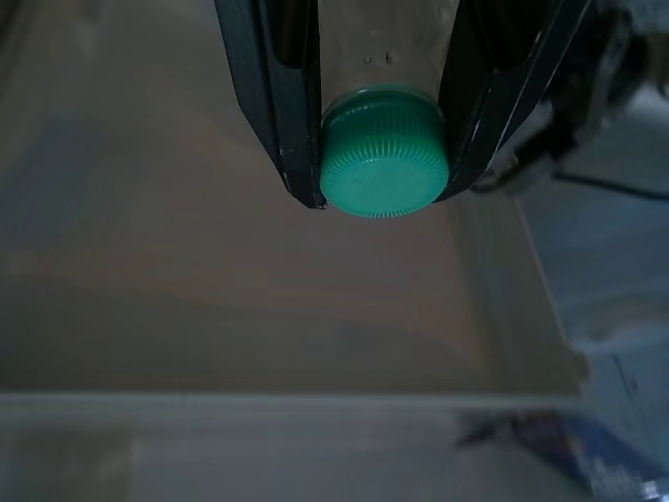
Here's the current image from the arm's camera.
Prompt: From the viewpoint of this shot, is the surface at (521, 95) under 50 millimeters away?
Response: No.

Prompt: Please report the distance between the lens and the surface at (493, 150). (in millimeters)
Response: 80

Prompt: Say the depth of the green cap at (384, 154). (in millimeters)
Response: 78

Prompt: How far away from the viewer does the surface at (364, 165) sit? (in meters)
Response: 0.08

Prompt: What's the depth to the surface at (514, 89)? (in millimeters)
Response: 68

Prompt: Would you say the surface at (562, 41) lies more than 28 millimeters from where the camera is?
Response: Yes.

